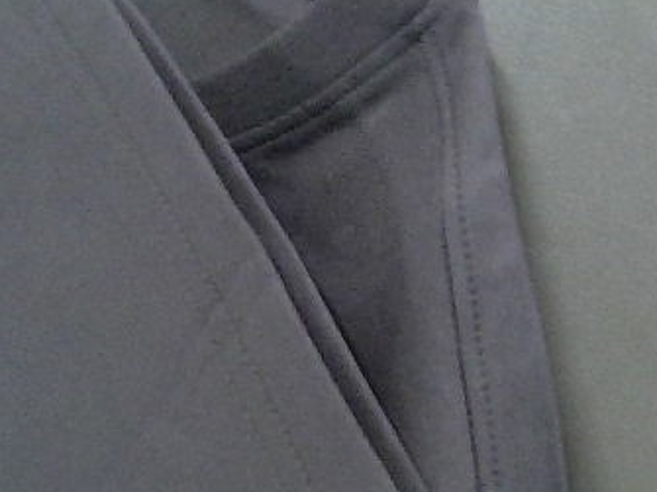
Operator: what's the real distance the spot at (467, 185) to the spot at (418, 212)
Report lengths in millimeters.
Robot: 12mm
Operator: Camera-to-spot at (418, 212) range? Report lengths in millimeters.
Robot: 196mm
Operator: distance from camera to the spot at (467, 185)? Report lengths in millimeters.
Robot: 193mm
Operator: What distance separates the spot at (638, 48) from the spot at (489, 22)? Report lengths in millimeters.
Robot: 32mm
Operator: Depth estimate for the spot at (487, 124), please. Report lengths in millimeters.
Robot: 196mm
